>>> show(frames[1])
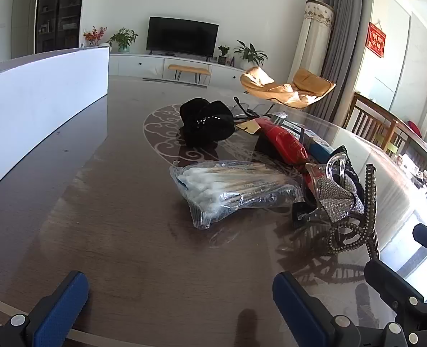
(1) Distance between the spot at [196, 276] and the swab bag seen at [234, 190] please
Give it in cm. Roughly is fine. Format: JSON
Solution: {"result_cm": 6}
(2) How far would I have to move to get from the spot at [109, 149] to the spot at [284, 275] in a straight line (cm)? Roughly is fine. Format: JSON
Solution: {"result_cm": 19}
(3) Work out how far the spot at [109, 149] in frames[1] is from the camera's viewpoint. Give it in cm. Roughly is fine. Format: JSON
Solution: {"result_cm": 20}
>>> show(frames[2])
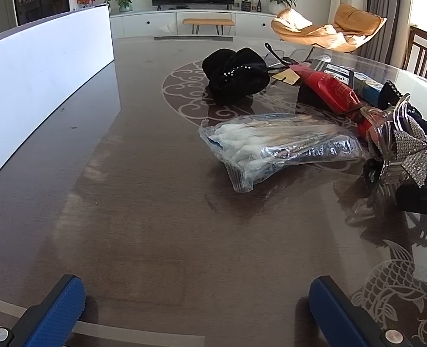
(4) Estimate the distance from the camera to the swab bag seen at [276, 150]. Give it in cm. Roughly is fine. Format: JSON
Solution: {"result_cm": 15}
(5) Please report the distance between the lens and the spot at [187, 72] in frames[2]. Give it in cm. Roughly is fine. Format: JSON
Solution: {"result_cm": 31}
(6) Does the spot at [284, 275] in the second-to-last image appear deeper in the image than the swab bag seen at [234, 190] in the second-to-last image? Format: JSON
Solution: {"result": false}
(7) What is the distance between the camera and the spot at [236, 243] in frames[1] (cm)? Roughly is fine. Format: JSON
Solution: {"result_cm": 14}
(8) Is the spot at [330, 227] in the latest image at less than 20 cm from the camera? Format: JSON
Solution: {"result": true}
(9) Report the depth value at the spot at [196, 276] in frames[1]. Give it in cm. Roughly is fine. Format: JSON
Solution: {"result_cm": 11}
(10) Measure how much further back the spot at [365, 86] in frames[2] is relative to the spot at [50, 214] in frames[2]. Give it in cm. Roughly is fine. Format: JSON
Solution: {"result_cm": 18}
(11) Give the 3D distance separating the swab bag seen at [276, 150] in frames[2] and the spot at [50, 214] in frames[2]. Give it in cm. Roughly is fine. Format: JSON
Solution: {"result_cm": 13}
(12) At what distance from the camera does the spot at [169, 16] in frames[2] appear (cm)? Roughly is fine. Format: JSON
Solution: {"result_cm": 246}
